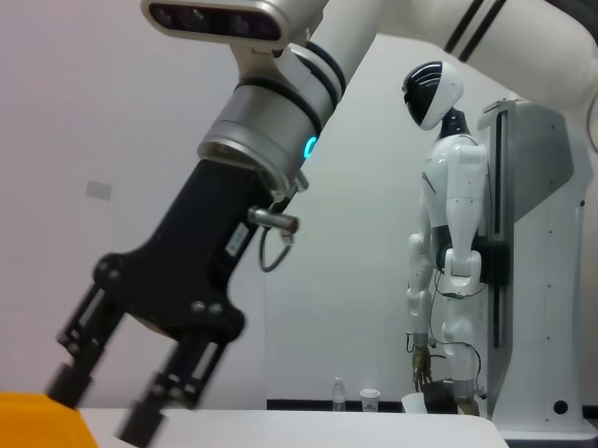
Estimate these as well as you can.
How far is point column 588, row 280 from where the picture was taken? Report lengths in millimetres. 2800 millimetres
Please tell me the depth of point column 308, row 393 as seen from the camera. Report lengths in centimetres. 288 centimetres
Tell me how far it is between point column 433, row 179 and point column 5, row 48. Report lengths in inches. 58 inches
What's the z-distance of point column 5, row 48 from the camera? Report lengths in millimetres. 762 millimetres
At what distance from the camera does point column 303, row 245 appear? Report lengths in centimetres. 281 centimetres
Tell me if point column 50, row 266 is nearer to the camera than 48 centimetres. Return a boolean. false
